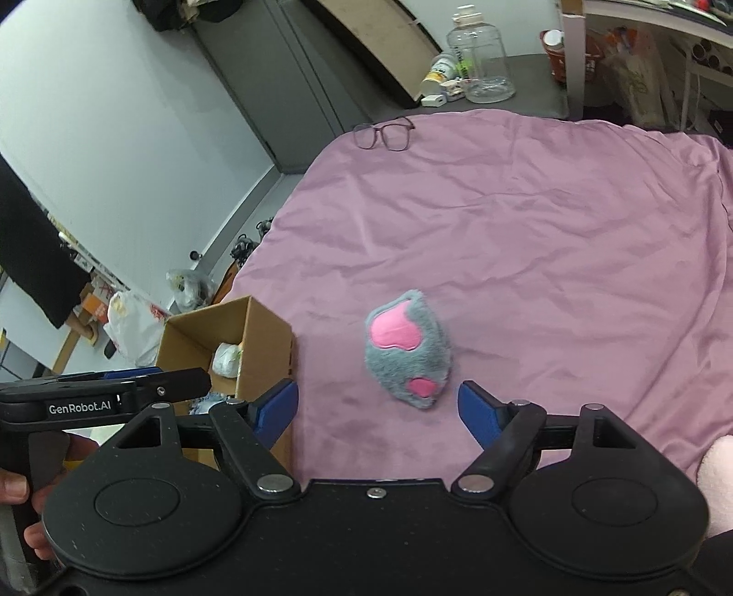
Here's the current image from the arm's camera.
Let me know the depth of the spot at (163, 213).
The camera is 47.1 in from the spot at (163, 213).
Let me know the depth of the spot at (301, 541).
The camera is 1.7 in from the spot at (301, 541).
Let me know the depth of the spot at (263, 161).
The camera is 62.0 in from the spot at (263, 161).
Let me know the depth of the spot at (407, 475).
The camera is 10.7 in from the spot at (407, 475).
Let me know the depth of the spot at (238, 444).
The camera is 2.7 in from the spot at (238, 444).
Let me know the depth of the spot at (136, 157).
The camera is 40.0 in from the spot at (136, 157).
